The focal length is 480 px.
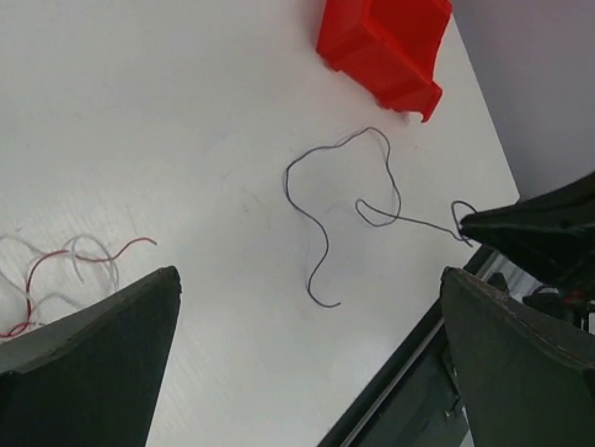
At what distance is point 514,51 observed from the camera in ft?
2.46

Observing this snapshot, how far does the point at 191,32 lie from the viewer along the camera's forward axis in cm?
43.1

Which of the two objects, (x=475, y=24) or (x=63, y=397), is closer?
(x=63, y=397)

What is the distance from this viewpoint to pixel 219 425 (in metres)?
0.40

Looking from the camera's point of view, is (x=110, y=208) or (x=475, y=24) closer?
(x=110, y=208)

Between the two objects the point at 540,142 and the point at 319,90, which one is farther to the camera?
the point at 540,142

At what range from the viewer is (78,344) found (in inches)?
3.48

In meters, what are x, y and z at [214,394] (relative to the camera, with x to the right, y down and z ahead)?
(-0.069, 0.142, 0.403)

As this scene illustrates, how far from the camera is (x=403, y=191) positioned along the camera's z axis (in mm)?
598

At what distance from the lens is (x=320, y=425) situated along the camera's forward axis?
1.546 ft

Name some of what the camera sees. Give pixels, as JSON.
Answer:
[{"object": "purple cable", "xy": [287, 180]}]

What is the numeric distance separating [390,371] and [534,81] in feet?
1.71

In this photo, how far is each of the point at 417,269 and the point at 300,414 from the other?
23.7 centimetres

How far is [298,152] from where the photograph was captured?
49.4 cm

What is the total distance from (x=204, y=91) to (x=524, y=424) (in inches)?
15.65

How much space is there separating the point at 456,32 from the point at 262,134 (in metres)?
0.44

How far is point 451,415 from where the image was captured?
597 millimetres

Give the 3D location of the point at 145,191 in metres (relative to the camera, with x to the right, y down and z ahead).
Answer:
(-0.120, -0.025, 0.387)
